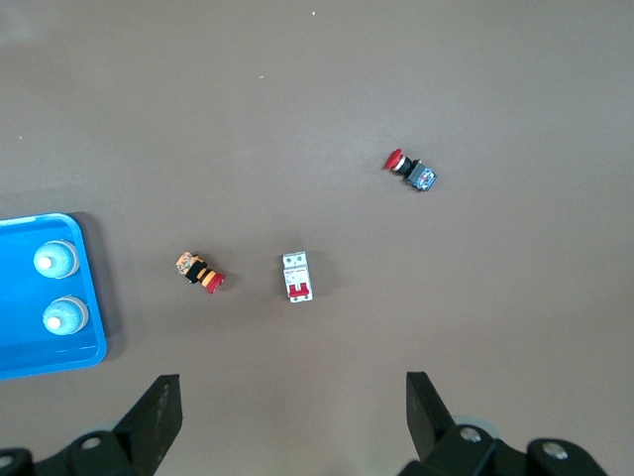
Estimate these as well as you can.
distance camera to the tray at (20,357) (cm) ... 66.5
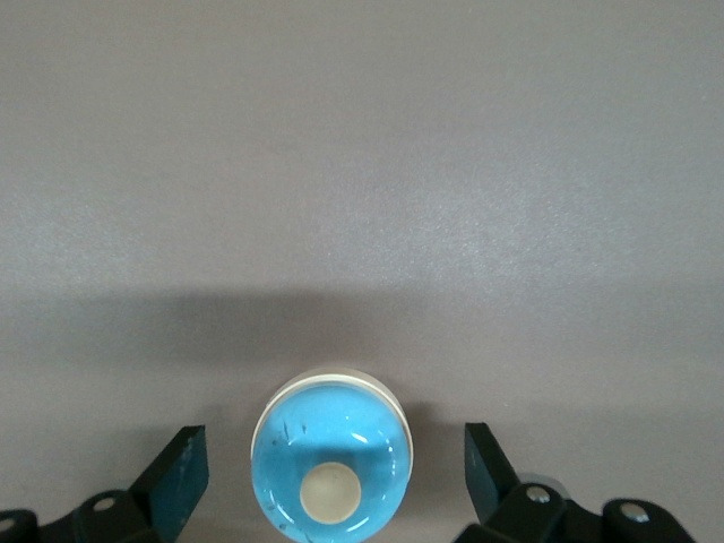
distance camera to the blue bell at (330,476) (cm) ... 14.3
